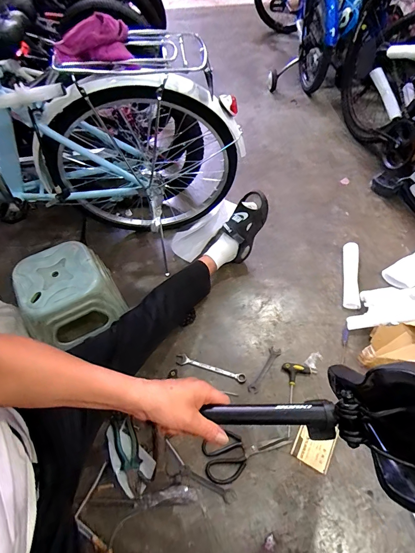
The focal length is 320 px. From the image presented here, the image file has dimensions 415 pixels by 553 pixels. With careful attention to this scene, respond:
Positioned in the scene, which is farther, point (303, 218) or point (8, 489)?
point (303, 218)

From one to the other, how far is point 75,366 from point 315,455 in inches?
26.92

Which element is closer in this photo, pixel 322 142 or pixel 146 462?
pixel 146 462

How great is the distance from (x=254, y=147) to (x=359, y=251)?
73.6 cm

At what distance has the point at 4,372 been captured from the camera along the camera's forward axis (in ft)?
1.287

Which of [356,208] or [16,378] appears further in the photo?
[356,208]

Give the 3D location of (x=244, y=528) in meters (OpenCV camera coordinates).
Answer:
(0.086, 0.585, 0.737)

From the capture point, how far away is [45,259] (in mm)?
908

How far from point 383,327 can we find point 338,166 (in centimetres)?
83.0

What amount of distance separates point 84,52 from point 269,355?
906 mm

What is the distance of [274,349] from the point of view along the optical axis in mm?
983

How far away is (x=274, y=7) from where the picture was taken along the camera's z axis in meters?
1.957

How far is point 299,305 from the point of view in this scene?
1.066 metres

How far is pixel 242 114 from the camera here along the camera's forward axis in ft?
5.634

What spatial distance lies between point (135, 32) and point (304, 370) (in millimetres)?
973

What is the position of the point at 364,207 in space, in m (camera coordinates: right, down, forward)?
(0.653, -0.285, 1.315)

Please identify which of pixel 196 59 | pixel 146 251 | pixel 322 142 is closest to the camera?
pixel 196 59

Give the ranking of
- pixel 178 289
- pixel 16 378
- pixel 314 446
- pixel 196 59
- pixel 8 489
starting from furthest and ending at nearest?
pixel 178 289
pixel 314 446
pixel 196 59
pixel 16 378
pixel 8 489

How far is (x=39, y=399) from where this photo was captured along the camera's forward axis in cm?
41.1

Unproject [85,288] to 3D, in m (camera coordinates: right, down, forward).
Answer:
(-0.327, 0.031, 0.850)

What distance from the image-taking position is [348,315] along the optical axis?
1028mm

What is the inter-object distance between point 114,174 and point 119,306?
1.408ft

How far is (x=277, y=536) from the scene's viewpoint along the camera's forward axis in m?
0.731
